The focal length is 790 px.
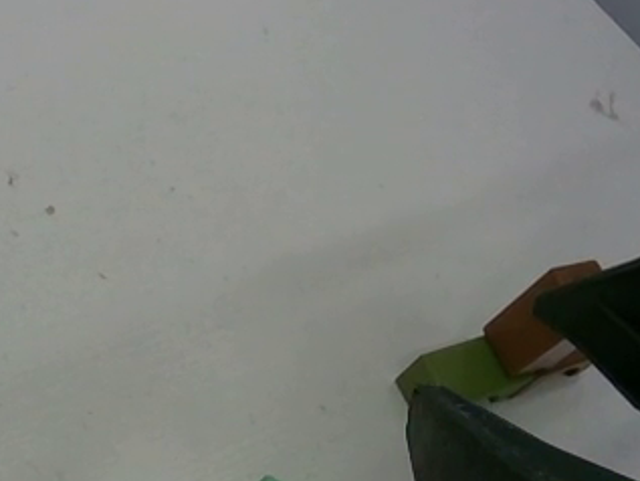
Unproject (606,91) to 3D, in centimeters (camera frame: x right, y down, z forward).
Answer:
(22.1, -11.4, 66.3)

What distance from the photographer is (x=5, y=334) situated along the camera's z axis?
0.354 metres

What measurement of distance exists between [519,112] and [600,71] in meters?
0.112

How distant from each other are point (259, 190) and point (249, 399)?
0.134 meters

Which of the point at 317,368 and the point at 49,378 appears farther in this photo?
the point at 317,368

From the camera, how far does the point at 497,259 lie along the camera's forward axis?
1.677 ft

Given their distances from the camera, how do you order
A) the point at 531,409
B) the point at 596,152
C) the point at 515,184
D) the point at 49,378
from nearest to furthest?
the point at 49,378
the point at 531,409
the point at 515,184
the point at 596,152

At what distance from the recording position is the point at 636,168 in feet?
2.037

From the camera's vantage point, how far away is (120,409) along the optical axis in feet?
1.164

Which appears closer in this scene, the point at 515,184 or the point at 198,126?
the point at 198,126

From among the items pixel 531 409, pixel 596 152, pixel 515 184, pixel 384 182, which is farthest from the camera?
pixel 596 152

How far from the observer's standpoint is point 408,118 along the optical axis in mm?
556

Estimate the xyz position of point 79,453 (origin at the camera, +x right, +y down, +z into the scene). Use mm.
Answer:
(-107, 95, 335)

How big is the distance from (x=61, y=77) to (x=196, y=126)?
0.085 meters

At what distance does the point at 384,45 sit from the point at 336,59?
48 mm

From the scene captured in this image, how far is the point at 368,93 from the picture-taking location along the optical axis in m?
0.554

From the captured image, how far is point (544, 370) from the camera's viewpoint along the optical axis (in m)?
0.429

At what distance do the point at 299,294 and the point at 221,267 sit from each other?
0.151ft

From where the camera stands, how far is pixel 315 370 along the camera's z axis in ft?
1.348

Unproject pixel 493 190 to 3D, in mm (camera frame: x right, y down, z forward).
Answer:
(112, -31, 546)

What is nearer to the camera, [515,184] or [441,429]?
[441,429]

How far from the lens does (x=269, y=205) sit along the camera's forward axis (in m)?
0.464

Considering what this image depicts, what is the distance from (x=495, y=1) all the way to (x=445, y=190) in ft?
0.762
